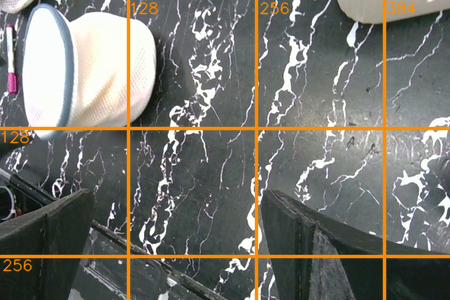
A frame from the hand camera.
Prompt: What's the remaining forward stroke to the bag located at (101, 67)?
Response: roughly 21 cm

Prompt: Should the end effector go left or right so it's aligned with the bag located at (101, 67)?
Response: left

